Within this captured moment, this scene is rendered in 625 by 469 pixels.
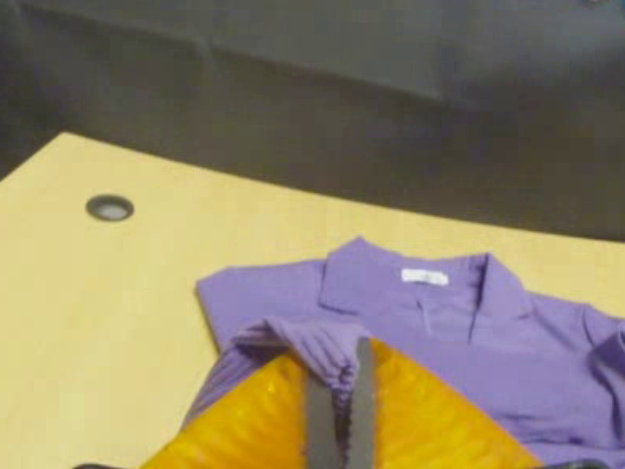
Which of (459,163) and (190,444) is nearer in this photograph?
(190,444)

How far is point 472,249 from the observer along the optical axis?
689 millimetres

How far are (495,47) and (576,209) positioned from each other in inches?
13.14

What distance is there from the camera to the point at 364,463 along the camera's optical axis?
10.0 centimetres

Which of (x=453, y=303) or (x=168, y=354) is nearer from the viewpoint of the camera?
(x=168, y=354)

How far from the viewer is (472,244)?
0.697 meters

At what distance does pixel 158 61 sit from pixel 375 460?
0.704m

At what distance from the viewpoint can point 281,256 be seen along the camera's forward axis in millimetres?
596

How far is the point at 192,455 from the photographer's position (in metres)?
0.102

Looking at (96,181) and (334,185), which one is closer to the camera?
(96,181)

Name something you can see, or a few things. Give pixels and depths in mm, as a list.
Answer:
- purple button-up garment (506,340): 508 mm
- wooden table (7,340): 393 mm

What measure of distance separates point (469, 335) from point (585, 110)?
407 millimetres

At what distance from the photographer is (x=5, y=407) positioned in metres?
0.338

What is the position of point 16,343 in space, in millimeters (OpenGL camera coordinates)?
(-258, -127, -394)

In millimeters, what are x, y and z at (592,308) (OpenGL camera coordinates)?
(338, -124, -565)

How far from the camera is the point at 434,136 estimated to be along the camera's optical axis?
69.0 centimetres

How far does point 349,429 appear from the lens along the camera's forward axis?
0.114 m

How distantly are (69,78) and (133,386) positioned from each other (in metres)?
0.571
